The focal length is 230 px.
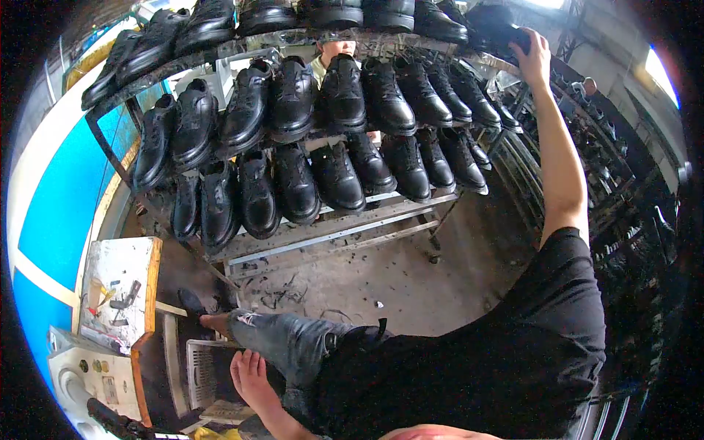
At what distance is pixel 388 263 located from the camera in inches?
53.20

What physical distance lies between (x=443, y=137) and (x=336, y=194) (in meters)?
0.47

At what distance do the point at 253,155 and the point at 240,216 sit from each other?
0.18 m

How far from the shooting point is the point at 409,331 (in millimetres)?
1143

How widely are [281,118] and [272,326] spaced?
21.51 inches

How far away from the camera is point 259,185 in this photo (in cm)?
55.7

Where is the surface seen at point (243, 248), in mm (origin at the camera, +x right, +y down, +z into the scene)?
(-514, 130, 970)

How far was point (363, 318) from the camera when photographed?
3.794 ft

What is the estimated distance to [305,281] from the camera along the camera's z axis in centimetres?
125.1

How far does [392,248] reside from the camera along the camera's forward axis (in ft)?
4.54

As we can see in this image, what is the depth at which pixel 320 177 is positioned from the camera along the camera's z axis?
0.61 meters

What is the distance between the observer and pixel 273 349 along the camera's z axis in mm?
554

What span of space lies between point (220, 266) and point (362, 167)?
853mm

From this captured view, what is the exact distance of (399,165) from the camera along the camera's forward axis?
2.159 ft

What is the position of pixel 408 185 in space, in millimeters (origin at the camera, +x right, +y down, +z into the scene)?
(168, -109, 651)

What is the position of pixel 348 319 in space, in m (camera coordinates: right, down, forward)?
(-0.023, 0.539, 1.155)
